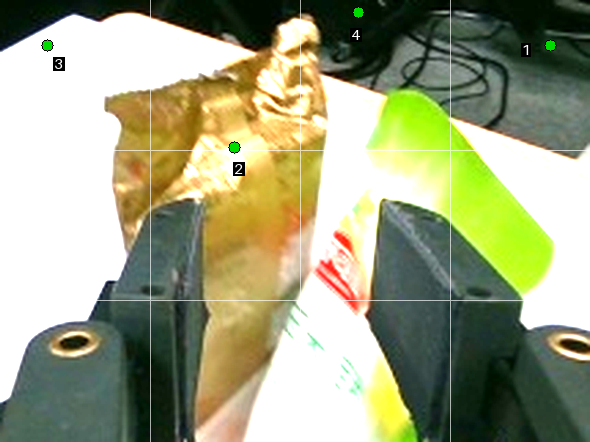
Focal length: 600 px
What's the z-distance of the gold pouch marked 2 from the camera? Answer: roughly 177mm
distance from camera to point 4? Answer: roughly 1656mm
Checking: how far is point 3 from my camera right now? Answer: roughly 580mm
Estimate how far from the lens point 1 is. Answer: roughly 1835mm
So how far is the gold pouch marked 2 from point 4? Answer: roughly 1588mm
